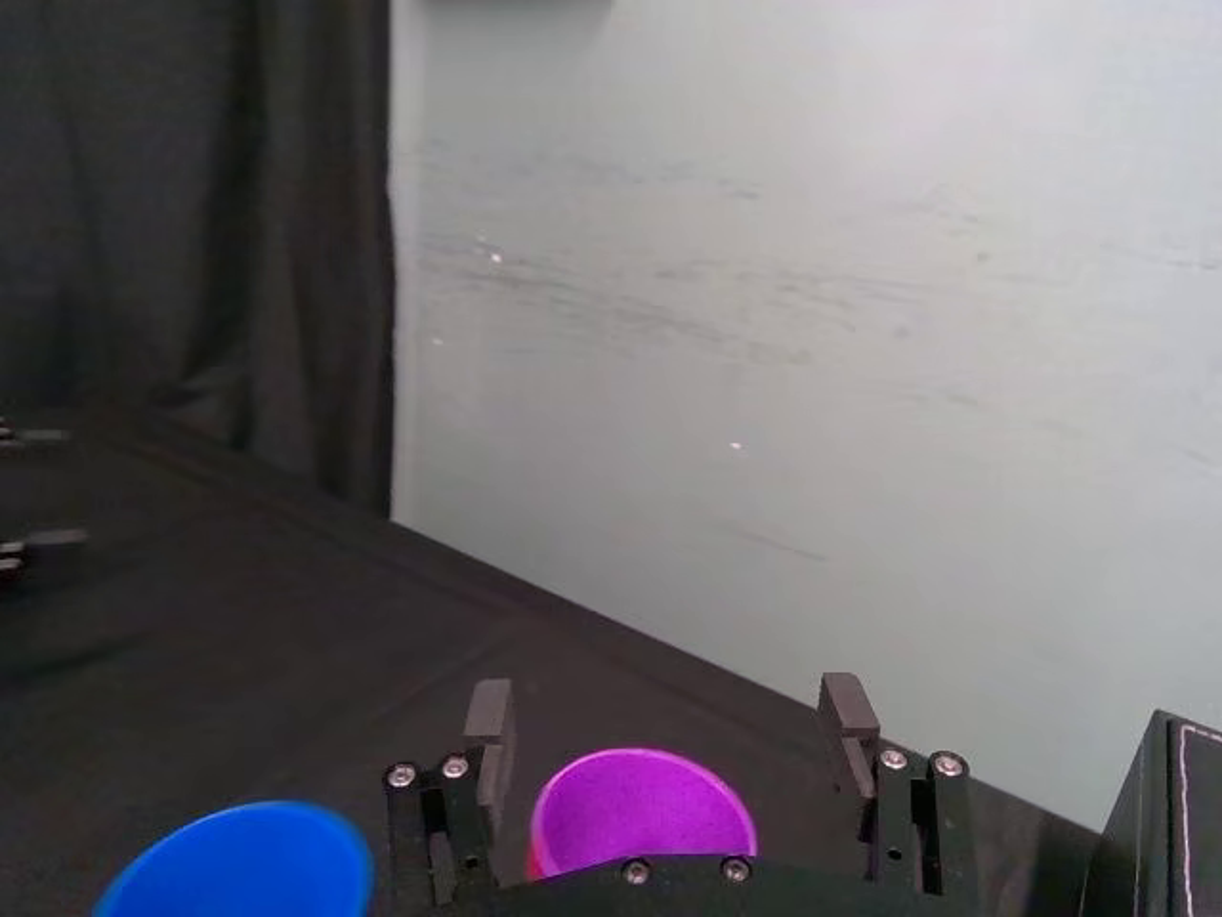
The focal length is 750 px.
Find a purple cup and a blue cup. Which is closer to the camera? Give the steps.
Purple cup: at (680, 793), depth ≈ 26.0 cm
Blue cup: at (260, 858), depth ≈ 22.5 cm
Depths: 22.5 < 26.0
Closer to the camera: blue cup
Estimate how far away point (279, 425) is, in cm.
88.9
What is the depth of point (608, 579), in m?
0.854
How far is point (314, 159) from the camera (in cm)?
81.3
